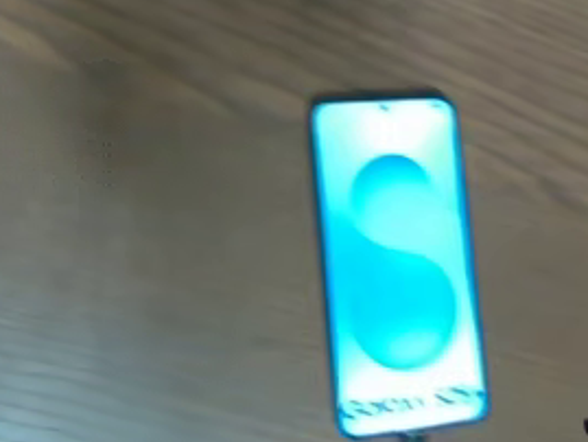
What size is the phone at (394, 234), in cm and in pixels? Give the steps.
Actual size ≈ 15.8 cm
Edges: (381, 94), (414, 429)
Apparent size = sqrt((414 - 381)^2 + (429 - 94)^2) = 337 px
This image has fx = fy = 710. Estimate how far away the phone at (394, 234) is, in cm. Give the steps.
Distance = focal length * actual size / apparent size = 710 * 15.8 / 337 = 33.3 cm
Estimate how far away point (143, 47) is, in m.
0.333
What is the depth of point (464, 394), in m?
0.334
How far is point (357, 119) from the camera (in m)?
0.343
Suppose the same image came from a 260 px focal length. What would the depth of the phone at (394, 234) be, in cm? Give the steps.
Distance = focal length * actual size / apparent size = 260 * 15.8 / 337 = 12.2 cm
